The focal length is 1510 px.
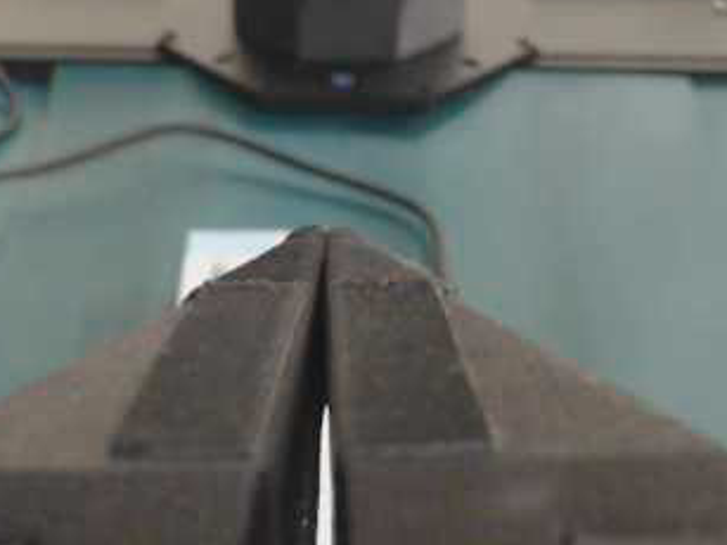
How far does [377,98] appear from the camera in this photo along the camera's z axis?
761 millimetres

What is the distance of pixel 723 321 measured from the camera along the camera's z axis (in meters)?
0.639

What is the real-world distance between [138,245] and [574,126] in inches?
9.30

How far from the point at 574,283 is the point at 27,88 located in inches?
12.49

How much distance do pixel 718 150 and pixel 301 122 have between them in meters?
0.210

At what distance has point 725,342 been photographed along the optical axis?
0.628 meters

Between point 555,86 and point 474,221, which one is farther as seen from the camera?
point 555,86

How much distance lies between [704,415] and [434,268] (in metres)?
0.137

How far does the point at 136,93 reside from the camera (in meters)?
0.780

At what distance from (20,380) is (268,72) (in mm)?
248

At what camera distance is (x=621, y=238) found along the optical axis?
68.7 centimetres

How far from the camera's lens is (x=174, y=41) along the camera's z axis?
802mm

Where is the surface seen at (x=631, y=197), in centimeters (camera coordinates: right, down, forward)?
(12.7, -3.5, 71.4)

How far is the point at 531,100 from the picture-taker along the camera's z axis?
2.585 feet

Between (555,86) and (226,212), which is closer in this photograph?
(226,212)

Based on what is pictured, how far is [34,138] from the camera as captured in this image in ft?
2.455

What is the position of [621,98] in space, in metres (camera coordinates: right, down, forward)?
(0.136, -0.092, 0.791)

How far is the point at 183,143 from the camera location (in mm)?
741

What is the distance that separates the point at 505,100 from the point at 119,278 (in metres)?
0.243

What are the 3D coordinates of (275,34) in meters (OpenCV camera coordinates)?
(-0.046, -0.124, 0.783)
